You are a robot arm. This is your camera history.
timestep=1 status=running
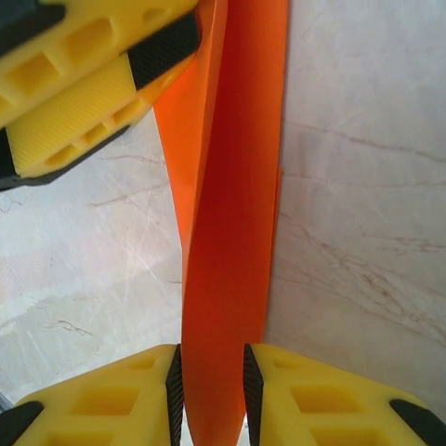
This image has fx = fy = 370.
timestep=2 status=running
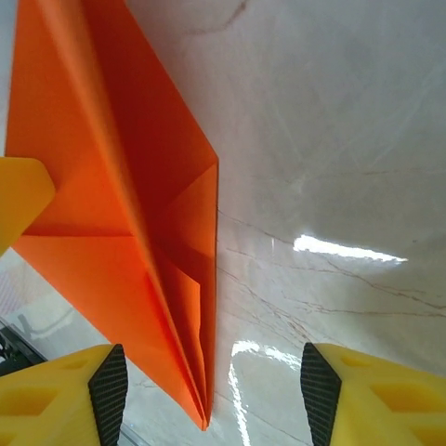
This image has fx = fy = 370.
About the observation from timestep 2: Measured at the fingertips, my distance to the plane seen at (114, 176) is 7.1 cm.
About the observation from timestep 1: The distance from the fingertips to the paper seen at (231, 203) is 4.2 cm.
